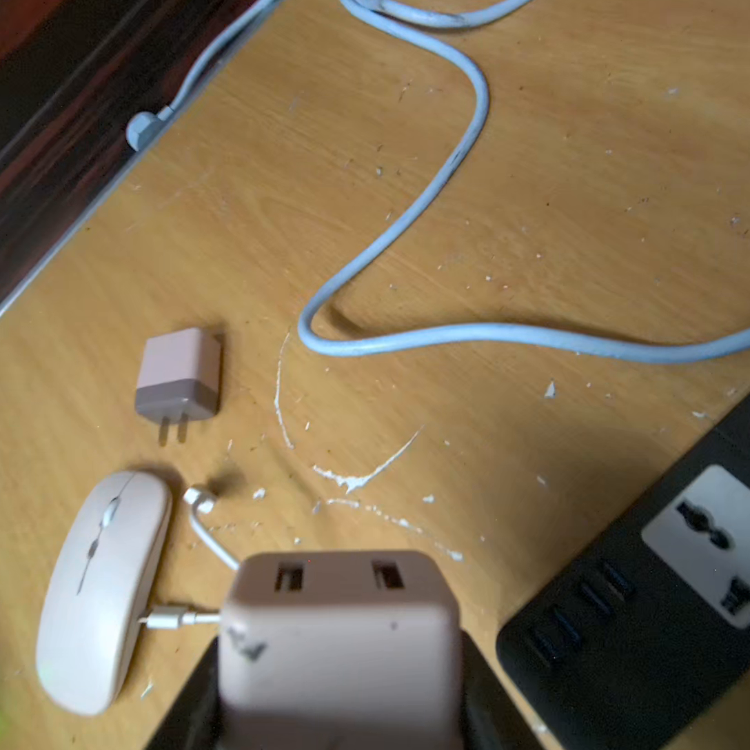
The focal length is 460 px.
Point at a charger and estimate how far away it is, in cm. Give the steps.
Location: (338, 647)
Endpoints: (218, 681), (461, 681)
Span in pixels = 461 - 218 = 243 px
Actual span ≈ 3.8 cm
Distance from the camera = focal length · actual span / span in pixels = 460 · 3.8 / 243 = 7.2 cm
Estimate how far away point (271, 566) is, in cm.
8.6
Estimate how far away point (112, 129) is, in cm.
43.3
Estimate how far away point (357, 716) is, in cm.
7.2
